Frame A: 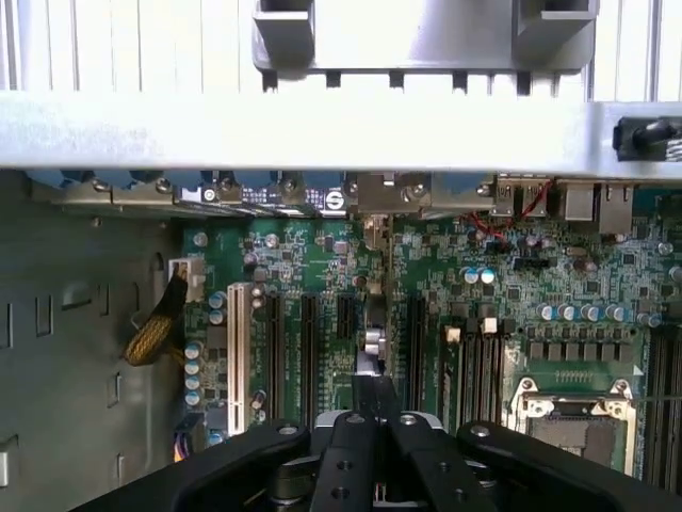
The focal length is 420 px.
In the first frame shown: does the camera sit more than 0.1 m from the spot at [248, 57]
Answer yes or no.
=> yes
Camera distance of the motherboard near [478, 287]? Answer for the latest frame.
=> 0.245 m
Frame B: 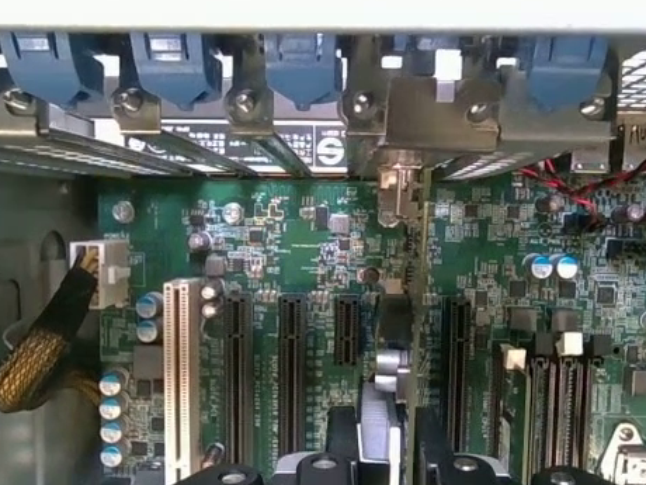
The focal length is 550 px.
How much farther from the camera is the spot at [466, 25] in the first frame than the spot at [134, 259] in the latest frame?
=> 0.037 m
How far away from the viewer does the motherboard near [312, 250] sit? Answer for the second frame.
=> 0.211 m
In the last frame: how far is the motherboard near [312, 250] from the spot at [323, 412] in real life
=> 0.063 m
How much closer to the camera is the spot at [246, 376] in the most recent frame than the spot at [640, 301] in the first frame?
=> 0.032 m
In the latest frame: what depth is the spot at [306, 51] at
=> 0.084 m
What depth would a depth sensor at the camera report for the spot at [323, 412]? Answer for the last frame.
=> 0.212 m
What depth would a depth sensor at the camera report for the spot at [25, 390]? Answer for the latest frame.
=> 0.148 m
